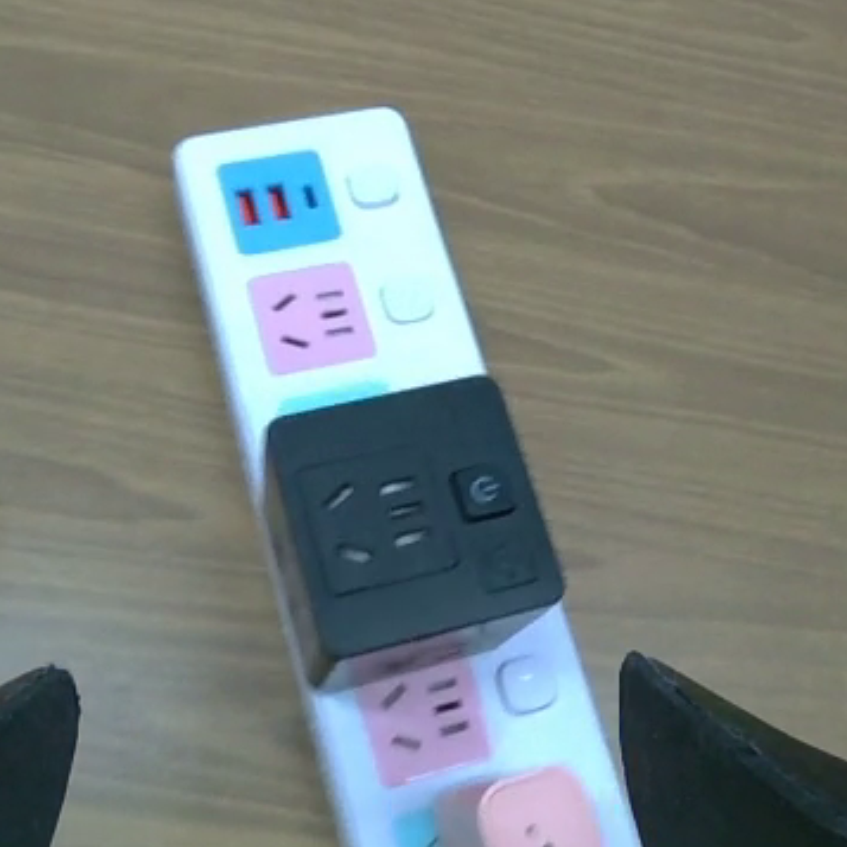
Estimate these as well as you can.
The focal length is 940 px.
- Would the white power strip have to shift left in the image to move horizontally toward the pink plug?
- no
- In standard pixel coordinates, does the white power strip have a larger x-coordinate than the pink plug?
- no
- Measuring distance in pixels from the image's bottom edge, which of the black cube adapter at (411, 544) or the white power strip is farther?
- the white power strip
